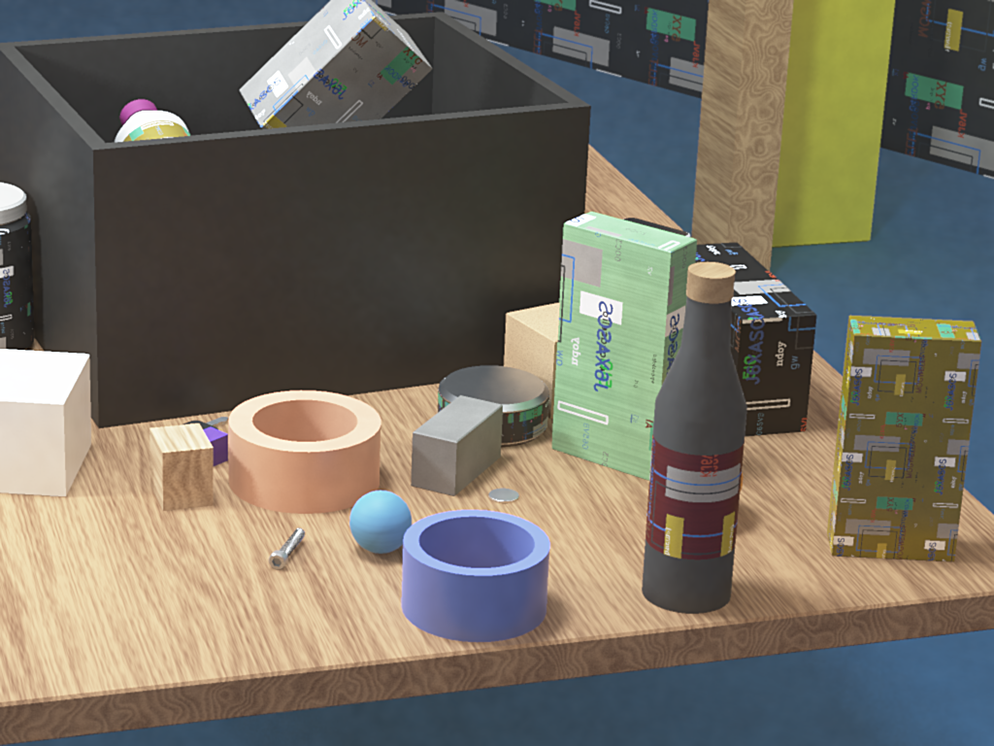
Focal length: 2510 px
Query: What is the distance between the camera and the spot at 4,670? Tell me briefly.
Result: Around 1.56 metres.
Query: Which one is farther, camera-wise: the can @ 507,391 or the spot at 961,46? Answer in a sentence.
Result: The spot at 961,46 is further away.
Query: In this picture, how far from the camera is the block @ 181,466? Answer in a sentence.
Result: I'd say 1.76 metres.
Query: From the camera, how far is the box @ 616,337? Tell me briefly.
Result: About 1.83 metres from the camera.
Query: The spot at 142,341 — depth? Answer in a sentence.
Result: I'd estimate 1.89 metres.
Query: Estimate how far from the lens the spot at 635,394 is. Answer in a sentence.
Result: It's about 1.84 metres away.
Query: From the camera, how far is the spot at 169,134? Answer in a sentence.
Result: That's 1.93 metres.
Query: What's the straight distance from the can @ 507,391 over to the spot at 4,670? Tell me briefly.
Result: Estimated: 0.50 metres.
